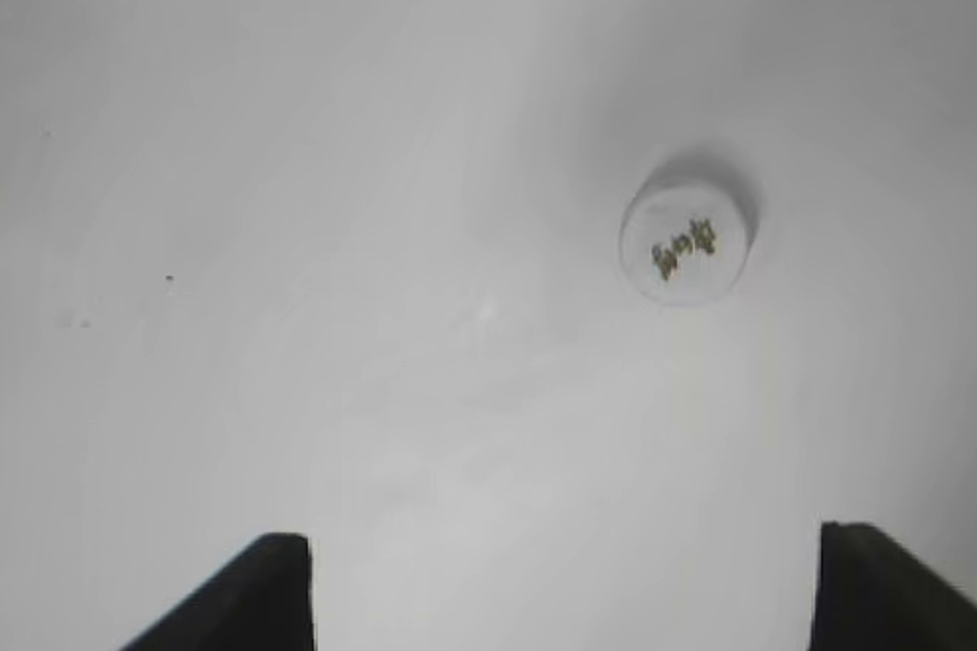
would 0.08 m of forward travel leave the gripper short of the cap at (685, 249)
Yes
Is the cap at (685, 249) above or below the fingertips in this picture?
In the picture, the cap at (685, 249) is above the fingertips.
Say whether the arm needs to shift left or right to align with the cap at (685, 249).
The answer is right.
